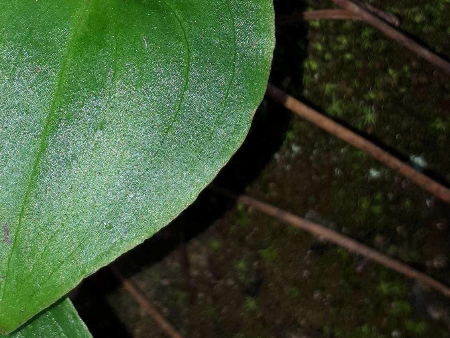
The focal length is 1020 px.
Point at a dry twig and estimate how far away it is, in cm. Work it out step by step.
Position in the image: (317, 16)
Edges: (276, 18), (362, 18)
Apparent span = 362 - 276 = 86 px
Actual span ≈ 1.3 cm
Distance from the camera = focal length × actual span / apparent span = 1020 × 1.3 / 86 = 15.4 cm
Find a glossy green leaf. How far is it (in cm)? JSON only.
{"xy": [70, 83], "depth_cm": 11.9}
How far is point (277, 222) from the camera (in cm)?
15.6
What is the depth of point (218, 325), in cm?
15.7
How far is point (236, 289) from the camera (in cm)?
15.6
